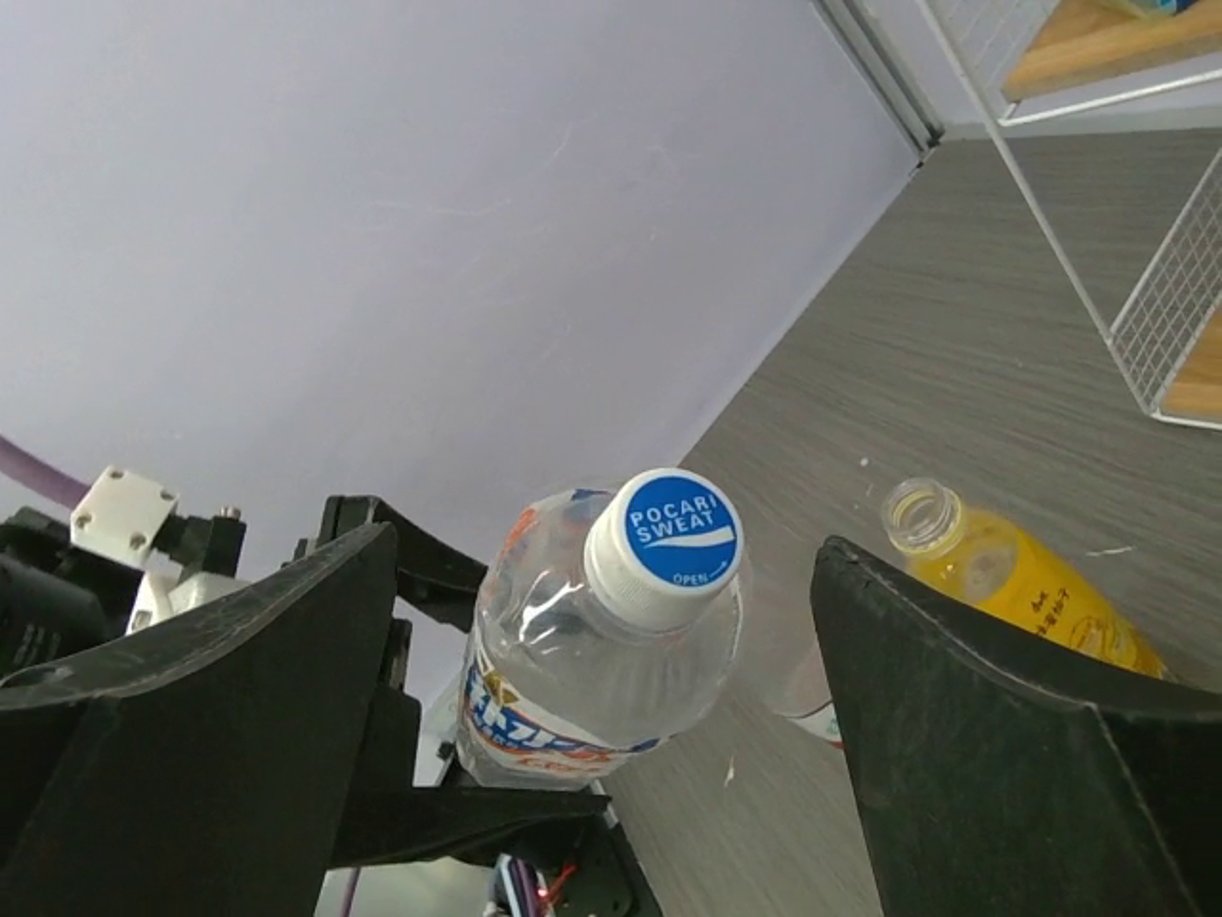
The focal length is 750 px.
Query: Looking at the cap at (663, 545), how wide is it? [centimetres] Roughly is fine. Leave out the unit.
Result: 3
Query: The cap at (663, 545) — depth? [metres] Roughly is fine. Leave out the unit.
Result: 0.15
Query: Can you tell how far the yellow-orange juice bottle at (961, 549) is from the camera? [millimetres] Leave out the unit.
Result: 289
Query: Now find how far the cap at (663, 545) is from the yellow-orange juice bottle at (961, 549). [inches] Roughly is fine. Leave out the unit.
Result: 7
